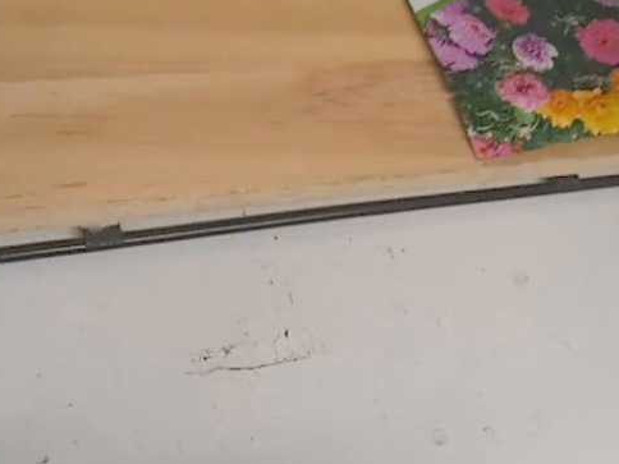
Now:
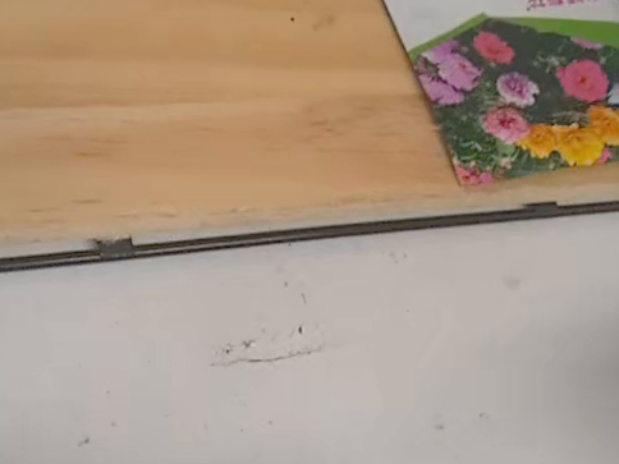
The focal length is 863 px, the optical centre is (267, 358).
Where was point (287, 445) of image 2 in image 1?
out of view
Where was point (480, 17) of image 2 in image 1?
out of view
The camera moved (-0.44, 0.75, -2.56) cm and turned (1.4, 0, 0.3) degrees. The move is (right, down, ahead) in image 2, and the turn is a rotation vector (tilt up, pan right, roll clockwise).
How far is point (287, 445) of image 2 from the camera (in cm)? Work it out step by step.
Match in image 1: out of view, so can't triangulate
Depth ≈ 24.5 cm
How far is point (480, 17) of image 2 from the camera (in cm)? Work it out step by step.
Match in image 1: out of view, so can't triangulate
Depth ≈ 33.5 cm
